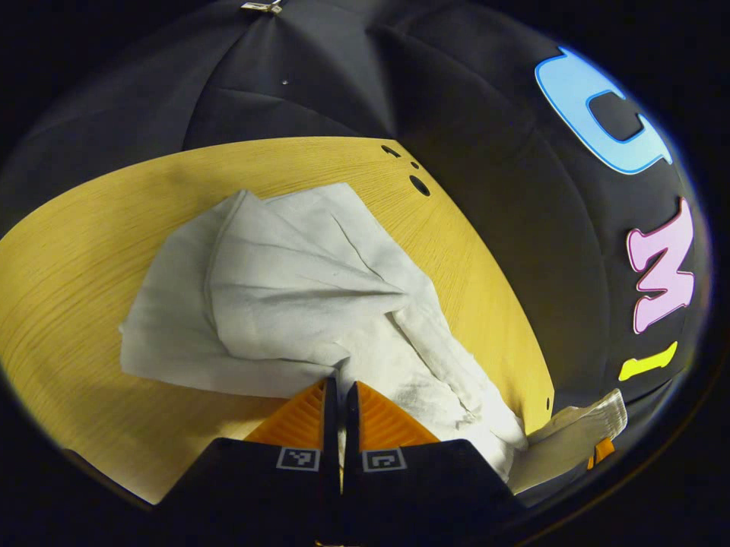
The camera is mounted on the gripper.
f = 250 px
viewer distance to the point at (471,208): 50.2 cm
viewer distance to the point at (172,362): 8.6 cm
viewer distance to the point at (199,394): 8.9 cm
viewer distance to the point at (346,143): 32.7 cm
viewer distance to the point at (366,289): 18.0 cm
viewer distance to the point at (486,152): 38.9 cm
